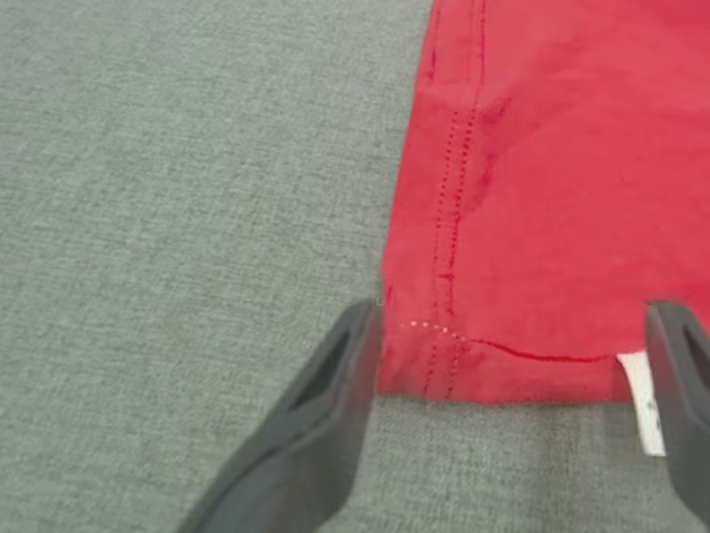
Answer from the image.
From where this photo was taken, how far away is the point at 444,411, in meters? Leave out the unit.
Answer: 0.149
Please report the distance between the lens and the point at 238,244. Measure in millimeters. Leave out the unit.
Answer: 181
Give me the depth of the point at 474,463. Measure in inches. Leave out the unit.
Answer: 5.5
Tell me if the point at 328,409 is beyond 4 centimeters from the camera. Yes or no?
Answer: yes
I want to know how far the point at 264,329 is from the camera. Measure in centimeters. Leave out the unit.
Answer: 16.5
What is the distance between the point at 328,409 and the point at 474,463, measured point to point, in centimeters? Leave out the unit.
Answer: 6.8
